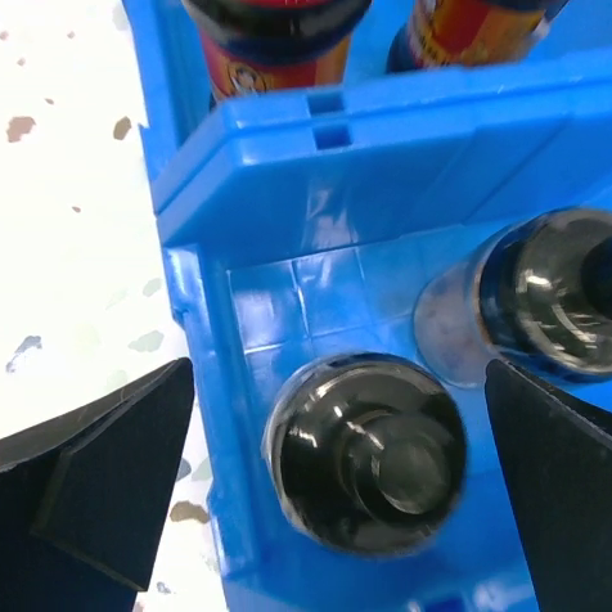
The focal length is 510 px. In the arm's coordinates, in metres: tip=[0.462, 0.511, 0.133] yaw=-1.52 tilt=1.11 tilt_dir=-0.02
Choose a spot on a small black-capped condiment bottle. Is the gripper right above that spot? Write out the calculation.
Small black-capped condiment bottle: at (365, 445)
Spot straight below the gripper: (338, 372)
Gap right in the picture ≈ 0.003 m
Gap up in the picture ≈ -0.020 m
Picture right, in the arm's axes = (cos(yaw), sin(yaw)) = (cos(-1.52), sin(-1.52)) = (0.051, -0.999)
Picture up, in the arm's axes = (-sin(yaw), cos(yaw)) = (0.999, 0.051)
Move = gap right * picture right + gap up * picture up = 0.003 * (0.051, -0.999) + (-0.020) * (0.999, 0.051) = (-0.020, -0.004) m
Goal = tip + move = (0.462, 0.511) + (-0.020, -0.004) = (0.442, 0.507) m
Distance to move = sqrt((-0.020)^2 + (-0.004)^2) = 0.02040 m
Lined up (within 0.02 m)? 0.02040 >= 0.02, so no
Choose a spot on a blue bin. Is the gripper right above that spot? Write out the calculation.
Blue bin: at (311, 207)
Spot straight below the gripper: (338, 372)
Gap right in the picture ≈ -0.006 m
Gap up in the picture ≈ 0.067 m
Picture right, in the arm's axes = (cos(yaw), sin(yaw)) = (cos(-1.52), sin(-1.52)) = (0.051, -0.999)
Picture up, in the arm's axes = (-sin(yaw), cos(yaw)) = (0.999, 0.051)
Move = gap right * picture right + gap up * picture up = -0.006 * (0.051, -0.999) + 0.067 * (0.999, 0.051) = (0.067, 0.009) m
Goal = tip + move = (0.462, 0.511) + (0.067, 0.009) = (0.529, 0.520) m
Distance to move = sqrt(0.067^2 + 0.009^2) = 0.068 m
Lined up (within 0.02 m)? 0.068 >= 0.02, so no
